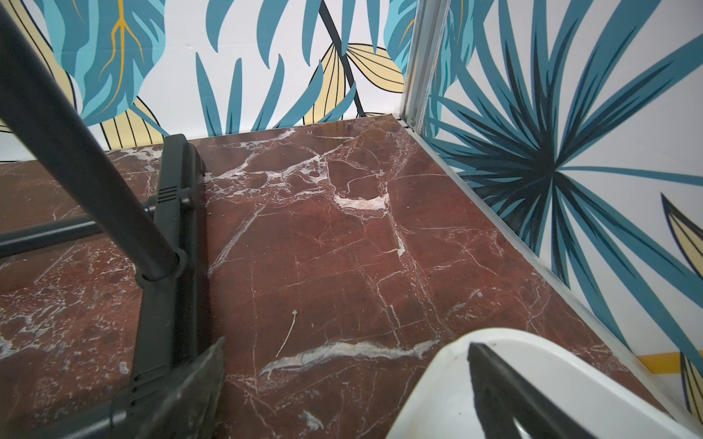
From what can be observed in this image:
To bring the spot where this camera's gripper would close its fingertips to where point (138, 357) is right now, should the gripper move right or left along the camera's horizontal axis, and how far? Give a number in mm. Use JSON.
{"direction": "left", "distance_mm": 119}

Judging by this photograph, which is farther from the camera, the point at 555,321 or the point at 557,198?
the point at 557,198

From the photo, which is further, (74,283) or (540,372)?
(74,283)

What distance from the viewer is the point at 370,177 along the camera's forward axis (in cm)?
32.3

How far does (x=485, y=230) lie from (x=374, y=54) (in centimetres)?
32.1

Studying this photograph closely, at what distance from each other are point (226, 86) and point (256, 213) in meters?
0.227

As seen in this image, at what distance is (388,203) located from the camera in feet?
0.949

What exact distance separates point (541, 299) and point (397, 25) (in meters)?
0.406

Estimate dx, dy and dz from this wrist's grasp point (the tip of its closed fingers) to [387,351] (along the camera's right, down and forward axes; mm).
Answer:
(30, 43, 88)

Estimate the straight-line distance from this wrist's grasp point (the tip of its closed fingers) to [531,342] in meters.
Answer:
0.098

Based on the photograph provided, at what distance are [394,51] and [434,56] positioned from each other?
6.5 cm

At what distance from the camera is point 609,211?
227mm

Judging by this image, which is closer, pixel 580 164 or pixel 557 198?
pixel 580 164

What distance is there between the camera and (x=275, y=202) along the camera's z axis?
0.285m

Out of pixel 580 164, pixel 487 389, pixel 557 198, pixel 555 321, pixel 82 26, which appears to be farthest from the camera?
pixel 82 26

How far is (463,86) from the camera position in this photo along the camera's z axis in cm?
36.6

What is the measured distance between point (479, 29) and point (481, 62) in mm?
38

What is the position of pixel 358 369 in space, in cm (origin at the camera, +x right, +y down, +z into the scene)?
(0.9, 10.1, 17.5)

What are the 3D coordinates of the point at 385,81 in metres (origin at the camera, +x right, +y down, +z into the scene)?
(0.072, -0.227, 0.446)

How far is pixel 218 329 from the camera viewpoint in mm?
189

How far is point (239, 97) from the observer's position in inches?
15.47

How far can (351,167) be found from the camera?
33.6 centimetres

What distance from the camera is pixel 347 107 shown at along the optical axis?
457mm

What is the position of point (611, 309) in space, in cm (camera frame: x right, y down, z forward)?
(26.1, 8.6, 24.1)

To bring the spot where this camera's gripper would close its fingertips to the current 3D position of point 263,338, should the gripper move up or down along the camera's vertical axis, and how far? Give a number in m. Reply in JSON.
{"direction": "down", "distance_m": 0.036}

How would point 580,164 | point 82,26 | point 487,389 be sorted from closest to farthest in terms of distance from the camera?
point 487,389, point 580,164, point 82,26

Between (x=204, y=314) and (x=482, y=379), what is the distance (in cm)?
18.4
